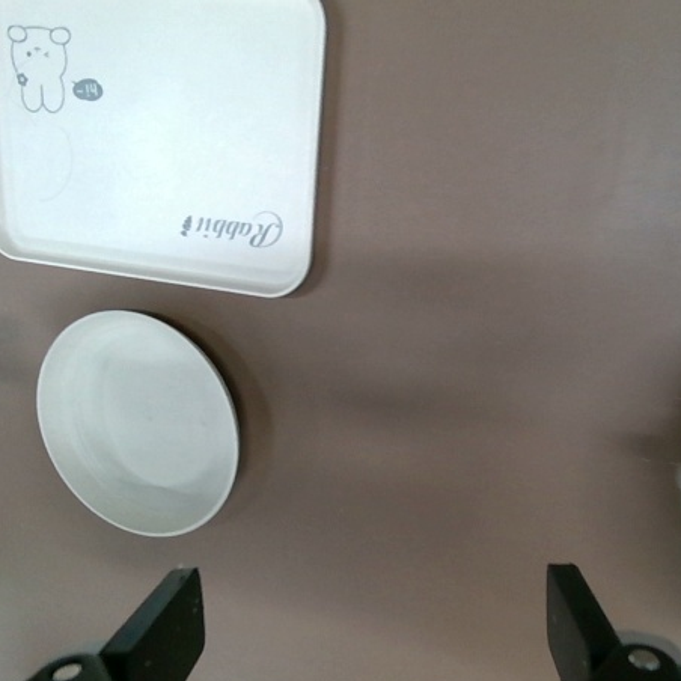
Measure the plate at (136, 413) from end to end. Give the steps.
Physical span: about 19.7 cm
Edge pixels: (55, 340), (220, 505)
Span in the image = sqrt((220 - 55)^2 + (505 - 340)^2) = 233 px
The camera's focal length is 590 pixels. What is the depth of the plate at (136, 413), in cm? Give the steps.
Distance = focal length * physical span / span in the image = 590 * 19.7 / 233 = 49.9 cm
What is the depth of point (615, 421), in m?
0.403
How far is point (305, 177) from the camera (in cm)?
42.1
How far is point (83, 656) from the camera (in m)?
0.110
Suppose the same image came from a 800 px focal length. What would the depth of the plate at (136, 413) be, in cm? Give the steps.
Distance = focal length * physical span / span in the image = 800 * 19.7 / 233 = 67.6 cm
